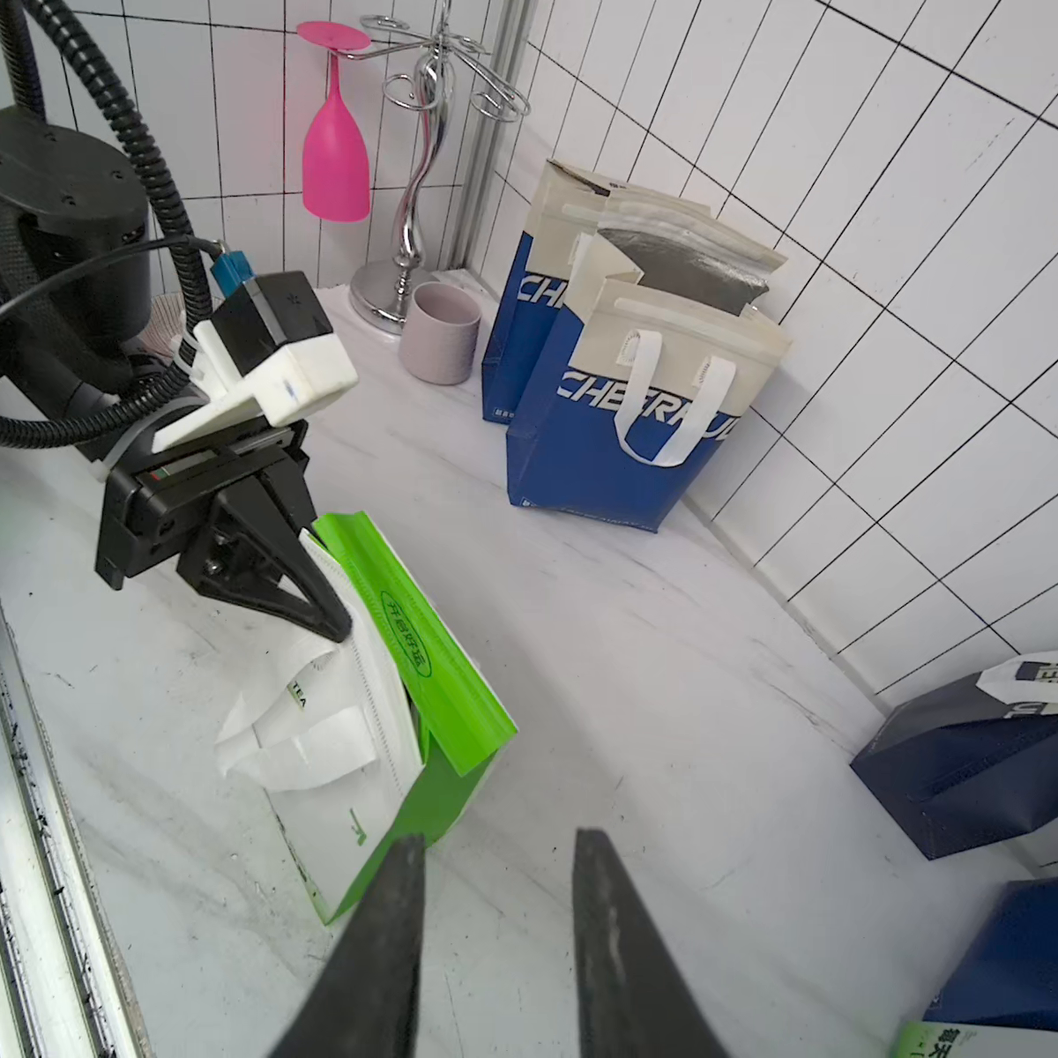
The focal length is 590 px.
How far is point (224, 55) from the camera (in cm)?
62.3
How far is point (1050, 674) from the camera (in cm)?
48.2
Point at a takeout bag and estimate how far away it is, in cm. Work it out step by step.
Pixel: (656, 368)
Endpoints: (596, 518), (683, 296)
Apparent size = √((683 − 596)² + (518 − 296)²) = 238 px
Real size ≈ 24.1 cm
Depth = focal length × real size / apparent size = 590 × 24.1 / 238 = 59.7 cm
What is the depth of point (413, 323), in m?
0.74
